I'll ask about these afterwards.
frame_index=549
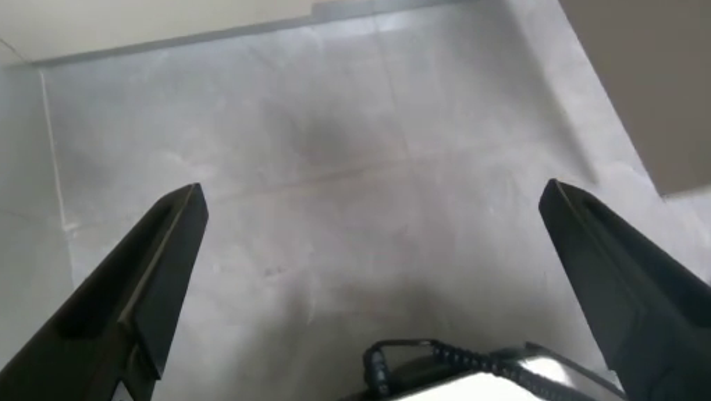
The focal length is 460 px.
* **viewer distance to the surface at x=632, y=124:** 62.9 cm
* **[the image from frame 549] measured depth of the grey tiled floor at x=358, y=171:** 74.4 cm
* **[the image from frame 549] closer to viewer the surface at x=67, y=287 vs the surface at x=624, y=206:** the surface at x=67, y=287
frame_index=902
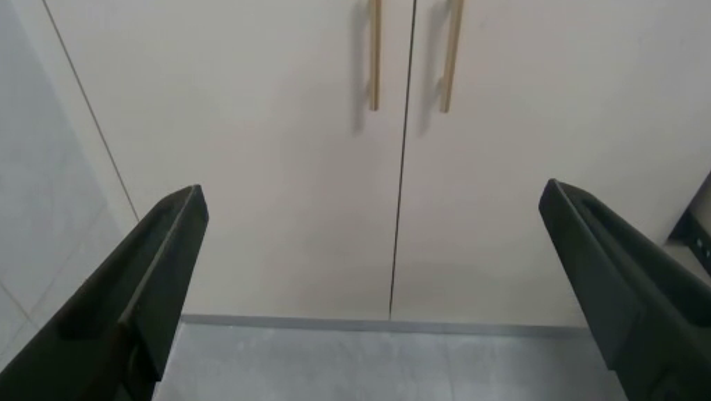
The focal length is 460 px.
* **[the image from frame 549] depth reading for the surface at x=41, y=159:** 64.2 cm
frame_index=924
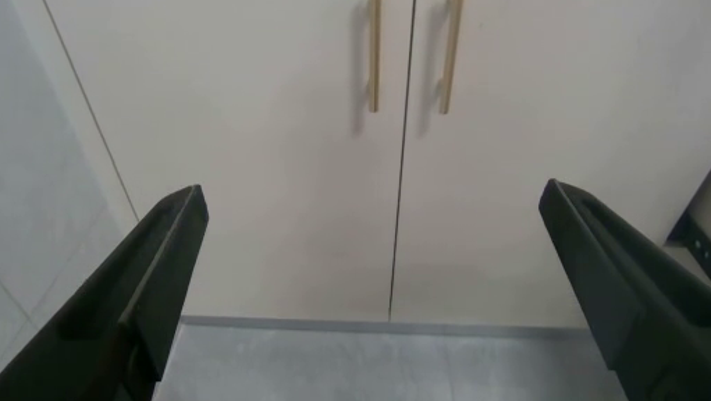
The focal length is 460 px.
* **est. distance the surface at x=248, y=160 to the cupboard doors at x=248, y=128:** 4.9 cm
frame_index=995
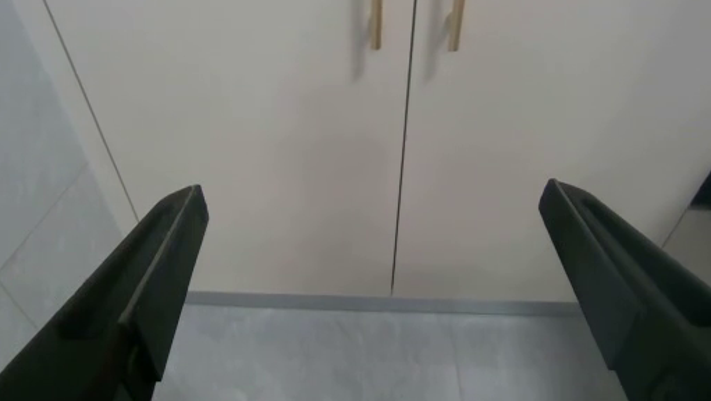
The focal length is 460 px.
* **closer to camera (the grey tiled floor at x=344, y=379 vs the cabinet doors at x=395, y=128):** the cabinet doors
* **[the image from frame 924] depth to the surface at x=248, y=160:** 59.5 cm
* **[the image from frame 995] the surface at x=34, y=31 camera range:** 49.2 cm
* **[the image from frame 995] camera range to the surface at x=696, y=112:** 52.9 cm
